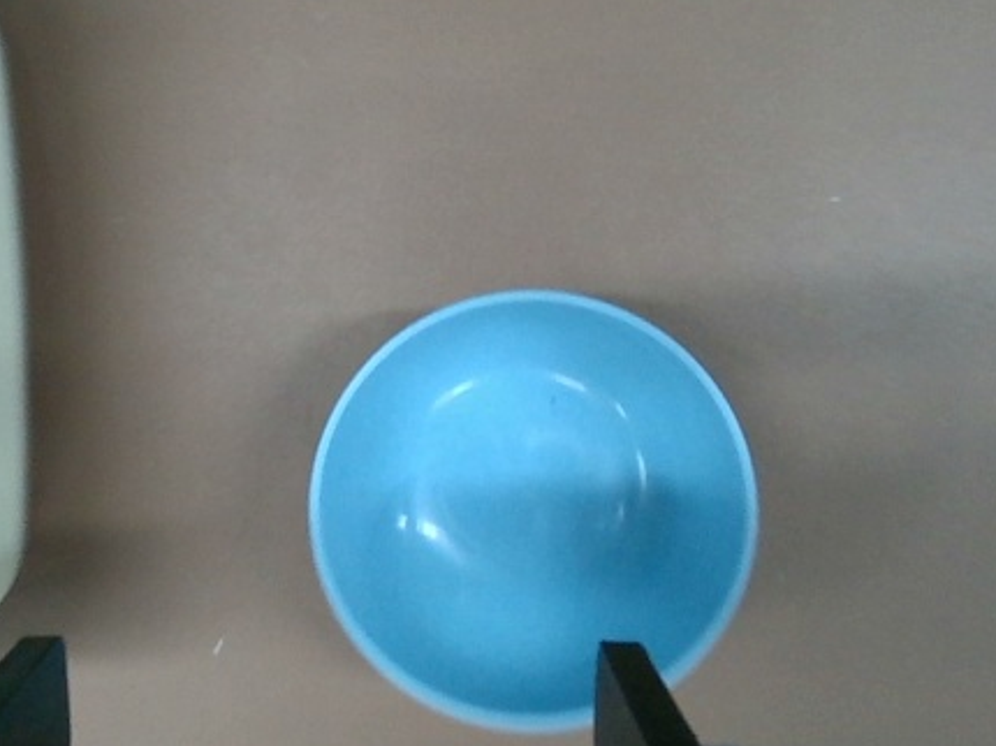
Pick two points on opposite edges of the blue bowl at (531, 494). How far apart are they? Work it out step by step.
Actual size ≈ 13.7 cm
Edge pixels: (331, 606), (731, 411)
Size in pixels = √((731 - 331)² + (606 - 411)²) = 445 px
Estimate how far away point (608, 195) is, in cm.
32.4
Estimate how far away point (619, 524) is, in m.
0.32
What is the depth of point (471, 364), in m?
0.31
